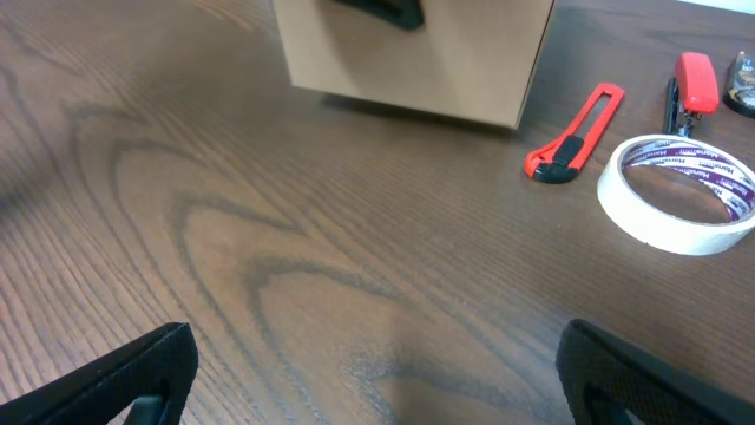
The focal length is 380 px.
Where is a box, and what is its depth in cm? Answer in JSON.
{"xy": [413, 59], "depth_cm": 26.7}
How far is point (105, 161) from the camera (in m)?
0.34
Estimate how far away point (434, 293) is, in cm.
23.6
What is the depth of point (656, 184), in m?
0.28
